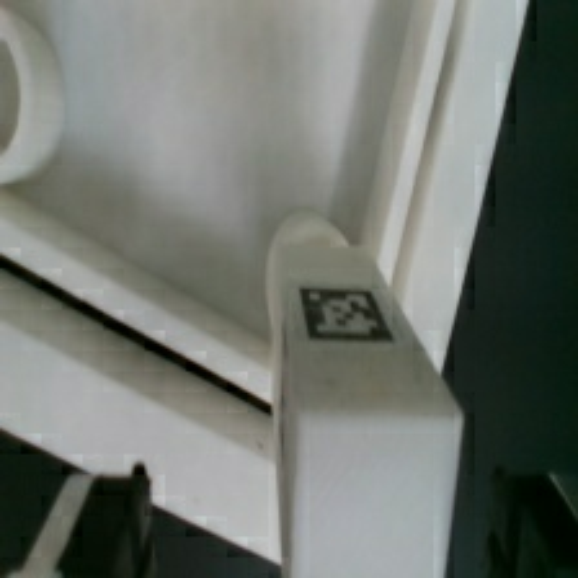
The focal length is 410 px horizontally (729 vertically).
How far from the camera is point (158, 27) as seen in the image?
153 mm

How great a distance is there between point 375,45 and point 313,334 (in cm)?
9.9

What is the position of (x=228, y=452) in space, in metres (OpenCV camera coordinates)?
(-0.023, 0.034, 0.145)

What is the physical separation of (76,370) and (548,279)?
0.642 feet

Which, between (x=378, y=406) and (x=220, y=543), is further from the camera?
(x=220, y=543)

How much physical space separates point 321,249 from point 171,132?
0.067 meters

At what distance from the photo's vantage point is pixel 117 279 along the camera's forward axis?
0.138 metres

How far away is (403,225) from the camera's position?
0.485 ft

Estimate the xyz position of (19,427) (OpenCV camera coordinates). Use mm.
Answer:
(-91, 27, 135)

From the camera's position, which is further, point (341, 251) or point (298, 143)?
point (298, 143)

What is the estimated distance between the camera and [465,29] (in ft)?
0.465

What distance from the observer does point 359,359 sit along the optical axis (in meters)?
0.084

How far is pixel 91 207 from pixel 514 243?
17.8cm

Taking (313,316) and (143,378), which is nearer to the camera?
(313,316)

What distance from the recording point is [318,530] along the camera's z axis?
7.1 cm

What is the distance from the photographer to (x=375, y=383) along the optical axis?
78 mm

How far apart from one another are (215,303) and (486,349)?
121mm

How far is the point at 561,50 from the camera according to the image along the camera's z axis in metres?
0.177

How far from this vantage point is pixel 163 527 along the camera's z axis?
17.2cm

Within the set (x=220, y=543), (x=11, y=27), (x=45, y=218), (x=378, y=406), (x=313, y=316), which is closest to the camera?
(x=378, y=406)

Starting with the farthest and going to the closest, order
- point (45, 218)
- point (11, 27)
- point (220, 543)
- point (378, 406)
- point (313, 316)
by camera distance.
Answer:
point (220, 543) > point (45, 218) > point (11, 27) > point (313, 316) > point (378, 406)

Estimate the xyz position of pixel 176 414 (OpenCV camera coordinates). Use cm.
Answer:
(-4.0, 2.5, 14.2)

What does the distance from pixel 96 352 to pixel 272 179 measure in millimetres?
73
